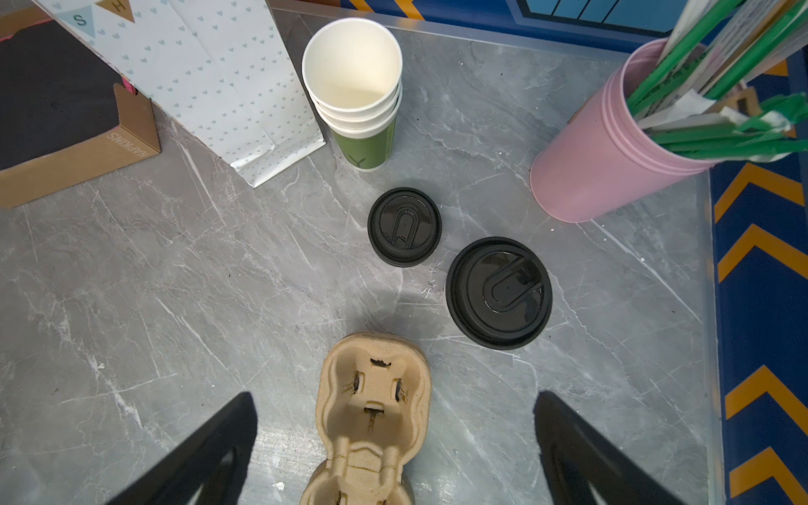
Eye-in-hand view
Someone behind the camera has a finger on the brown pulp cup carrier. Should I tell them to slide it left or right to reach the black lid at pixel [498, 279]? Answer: Right.
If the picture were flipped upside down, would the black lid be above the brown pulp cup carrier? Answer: No.
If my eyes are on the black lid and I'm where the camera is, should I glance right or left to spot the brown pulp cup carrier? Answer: Left.
